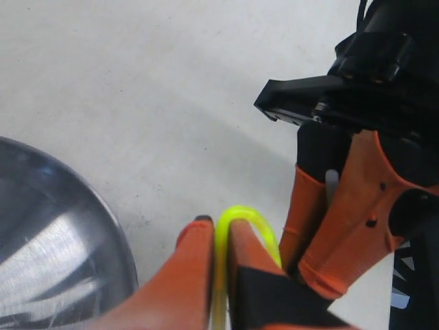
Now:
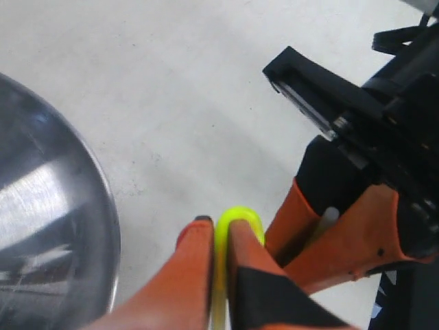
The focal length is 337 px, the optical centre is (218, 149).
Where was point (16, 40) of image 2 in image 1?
[16, 106]
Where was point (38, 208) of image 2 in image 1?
[58, 253]
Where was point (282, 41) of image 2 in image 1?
[257, 60]
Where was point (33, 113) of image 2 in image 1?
[40, 167]
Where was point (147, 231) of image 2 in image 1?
[160, 257]
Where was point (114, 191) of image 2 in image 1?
[123, 225]
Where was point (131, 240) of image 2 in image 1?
[146, 268]
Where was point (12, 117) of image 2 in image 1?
[23, 175]
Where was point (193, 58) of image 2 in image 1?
[176, 91]
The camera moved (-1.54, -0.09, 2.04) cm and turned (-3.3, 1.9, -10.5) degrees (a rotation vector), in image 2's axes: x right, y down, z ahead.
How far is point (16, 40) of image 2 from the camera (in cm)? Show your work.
Match in image 1: (16, 106)
Lens distortion: small
With the camera's turn undone = (16, 106) rotated by (3.3, -1.9, 10.5) degrees = (11, 47)
Shift in y = 47 − 40 = 7 px, too small to triangulate
Depth by eye ≈ 24.5 cm
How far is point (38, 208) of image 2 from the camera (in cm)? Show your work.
Match in image 1: (58, 253)
Lens distortion: small
With the camera's turn undone = (58, 253) rotated by (3.3, -1.9, 10.5) degrees = (32, 202)
Shift in x = 32 − 38 = -6 px, too small to triangulate
Depth by eye ≈ 22.0 cm
